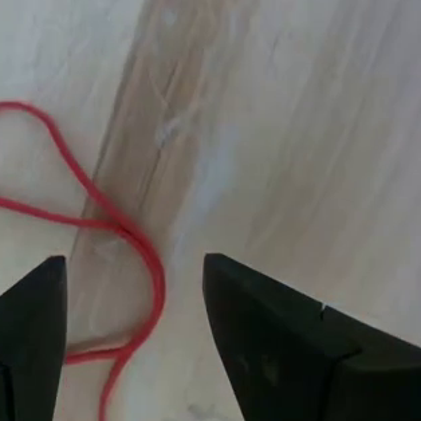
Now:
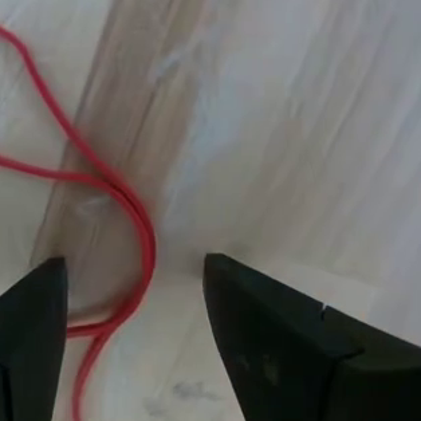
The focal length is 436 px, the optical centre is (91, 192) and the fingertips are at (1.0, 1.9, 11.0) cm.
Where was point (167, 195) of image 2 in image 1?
[174, 238]
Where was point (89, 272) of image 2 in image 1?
[109, 303]
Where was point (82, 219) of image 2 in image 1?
[101, 258]
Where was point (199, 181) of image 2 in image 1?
[199, 225]
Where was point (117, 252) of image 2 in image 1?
[132, 286]
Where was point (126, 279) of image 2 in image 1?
[141, 308]
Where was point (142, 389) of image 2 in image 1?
[160, 410]
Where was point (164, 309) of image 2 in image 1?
[177, 335]
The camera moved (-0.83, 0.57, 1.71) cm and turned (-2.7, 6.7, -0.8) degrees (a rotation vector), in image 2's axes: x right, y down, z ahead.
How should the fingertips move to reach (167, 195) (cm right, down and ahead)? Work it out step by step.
In image 1: (174, 238)
Lens distortion: small
With the camera's turn undone = (174, 238) rotated by (2.7, -6.7, 0.8) degrees = (121, 218)
Shift in x = 121 - 167 = -46 px
Pixels from centre = 121 - 91 = 30 px
Depth = (focal length · move right - pixels from centre · move ahead) / shift = (436 · (-0.83) - 30 · 1.71) / (-46) = (-361.88 - 51.3) / (-46) = -413.18 / (-46) = 9.0 cm
Right of the camera = (x - centre x) · depth / focal length = (167 - 91) · 9.0 / 436 = 1.6 cm
Down from the camera = (y - centre y) · depth / focal length = (195 - 192) · 9.0 / 436 = 0.1 cm
From the fingertips = (right, down, depth) - fingertips = (1.6, 0.1, 9.0) - (1.0, 1.9, 11.0) = (0.6, -1.8, -2.0) cm
Between the fingers? no
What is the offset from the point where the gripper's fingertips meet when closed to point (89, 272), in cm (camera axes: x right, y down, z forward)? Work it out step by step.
In image 1: (109, 303)
Lens distortion: small
With the camera's turn undone = (109, 303) rotated by (2.7, -6.7, 0.8) degrees = (57, 281)
Shift in x = 57 - 89 = -32 px
Pixels from centre = 57 - 91 = -34 px
Depth = (focal length · move right - pixels from centre · move ahead) / shift = (436 · (-0.83) - (-34) · 1.71) / (-32) = (-361.88 - (-58.14)) / (-32) = -303.74 / (-32) = 9.5 cm
Right of the camera = (x - centre x) · depth / focal length = (89 - 91) · 9.5 / 436 = 0.0 cm
Down from the camera = (y - centre y) · depth / focal length = (272 - 192) · 9.5 / 436 = 1.7 cm
From the fingertips = (right, down, depth) - fingertips = (0.0, 1.7, 9.5) - (1.0, 1.9, 11.0) = (-1.0, -0.2, -1.5) cm
Between the fingers? yes
